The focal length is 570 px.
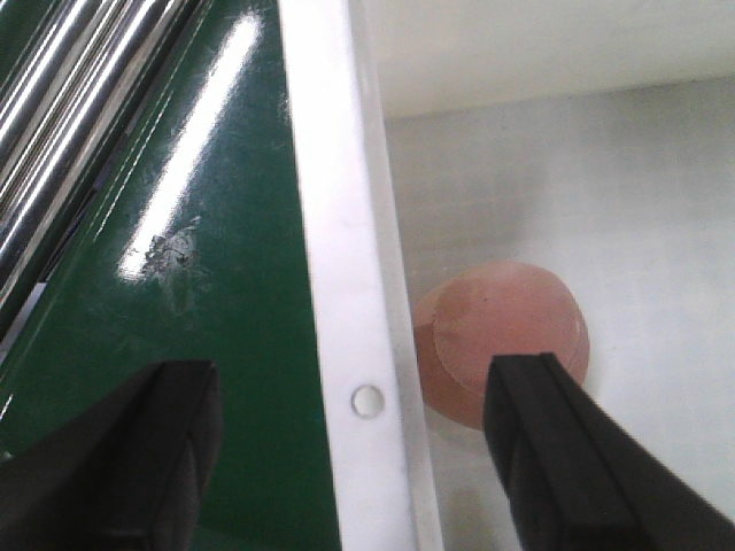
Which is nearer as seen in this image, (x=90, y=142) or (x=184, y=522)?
(x=184, y=522)

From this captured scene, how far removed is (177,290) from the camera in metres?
0.353

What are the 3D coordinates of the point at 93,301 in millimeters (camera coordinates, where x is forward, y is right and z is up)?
(356, -161, -33)

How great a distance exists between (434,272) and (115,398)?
0.245 m

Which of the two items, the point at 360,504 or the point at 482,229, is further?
the point at 482,229

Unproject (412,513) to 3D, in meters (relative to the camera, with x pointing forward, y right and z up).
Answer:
(0.108, 0.011, -0.051)

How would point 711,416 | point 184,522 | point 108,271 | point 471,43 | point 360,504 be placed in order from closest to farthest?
point 184,522 < point 360,504 < point 471,43 < point 711,416 < point 108,271

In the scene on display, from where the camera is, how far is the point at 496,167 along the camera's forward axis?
0.339m

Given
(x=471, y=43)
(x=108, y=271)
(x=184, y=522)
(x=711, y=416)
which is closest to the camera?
(x=184, y=522)

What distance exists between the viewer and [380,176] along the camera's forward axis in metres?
0.125

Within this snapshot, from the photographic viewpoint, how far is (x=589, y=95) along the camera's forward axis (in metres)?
0.339

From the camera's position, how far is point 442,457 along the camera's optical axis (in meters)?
0.295

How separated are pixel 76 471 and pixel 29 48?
39.1 centimetres

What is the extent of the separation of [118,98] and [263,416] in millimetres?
221

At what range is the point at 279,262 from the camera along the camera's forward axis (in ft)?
1.152

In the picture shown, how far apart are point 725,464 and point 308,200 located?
308mm

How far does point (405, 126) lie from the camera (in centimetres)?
33.7

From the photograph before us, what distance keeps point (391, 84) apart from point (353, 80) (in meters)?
0.166

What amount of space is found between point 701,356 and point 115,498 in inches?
12.99

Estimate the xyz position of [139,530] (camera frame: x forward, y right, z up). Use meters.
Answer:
(0.071, -0.026, -0.035)

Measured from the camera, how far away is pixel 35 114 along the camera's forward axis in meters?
0.368

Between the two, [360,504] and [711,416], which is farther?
[711,416]

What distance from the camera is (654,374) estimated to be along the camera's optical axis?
0.316 m
